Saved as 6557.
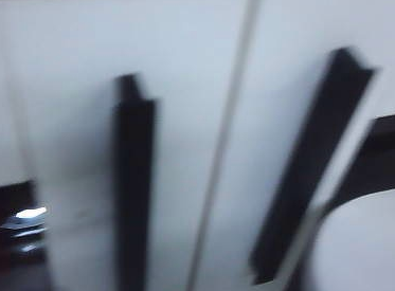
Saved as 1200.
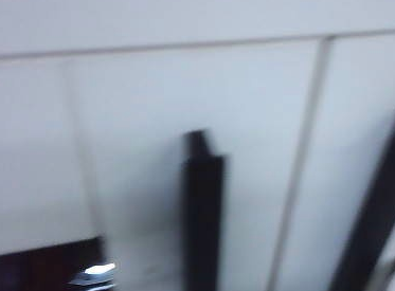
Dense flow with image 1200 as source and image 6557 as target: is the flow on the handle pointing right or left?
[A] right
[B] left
[B]
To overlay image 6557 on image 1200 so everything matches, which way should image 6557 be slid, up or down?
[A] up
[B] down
[B]
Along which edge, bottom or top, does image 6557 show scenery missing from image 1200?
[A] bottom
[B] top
[A]
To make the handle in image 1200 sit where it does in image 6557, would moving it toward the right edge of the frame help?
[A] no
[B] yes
[A]
